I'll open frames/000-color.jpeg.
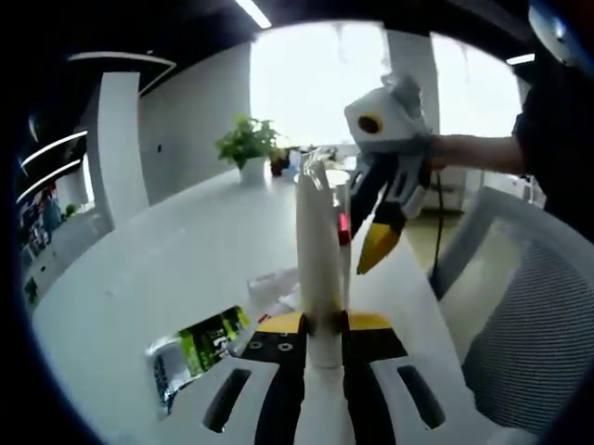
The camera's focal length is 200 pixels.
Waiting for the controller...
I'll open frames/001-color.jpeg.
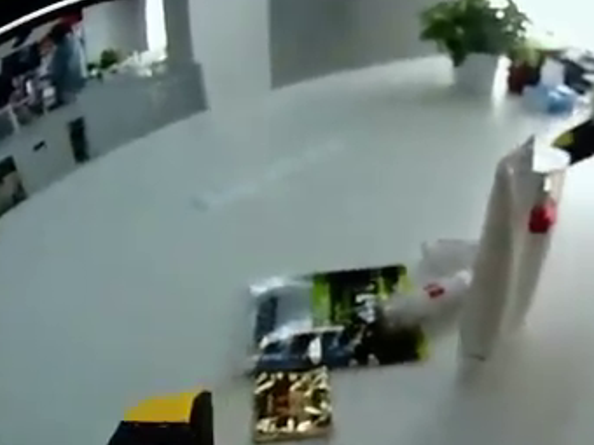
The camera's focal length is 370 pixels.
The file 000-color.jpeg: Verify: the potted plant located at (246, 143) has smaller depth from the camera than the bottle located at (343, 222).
no
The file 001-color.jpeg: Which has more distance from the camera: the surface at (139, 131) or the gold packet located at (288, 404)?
Between the gold packet located at (288, 404) and the surface at (139, 131), the object deeper in the scene is the surface at (139, 131).
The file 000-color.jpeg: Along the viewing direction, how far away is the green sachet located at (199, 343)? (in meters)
Relative to the camera, the green sachet located at (199, 343) sits at a depth of 0.171 m.
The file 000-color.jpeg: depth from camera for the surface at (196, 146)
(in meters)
The camera is separated from the surface at (196, 146) by 2.096 m.
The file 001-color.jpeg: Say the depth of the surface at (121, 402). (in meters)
Relative to the camera, the surface at (121, 402) sits at a depth of 0.285 m.
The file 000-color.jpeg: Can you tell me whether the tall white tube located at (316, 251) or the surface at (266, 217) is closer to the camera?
Looking at the tall white tube located at (316, 251) and the surface at (266, 217), the camera sits closer to the tall white tube located at (316, 251).
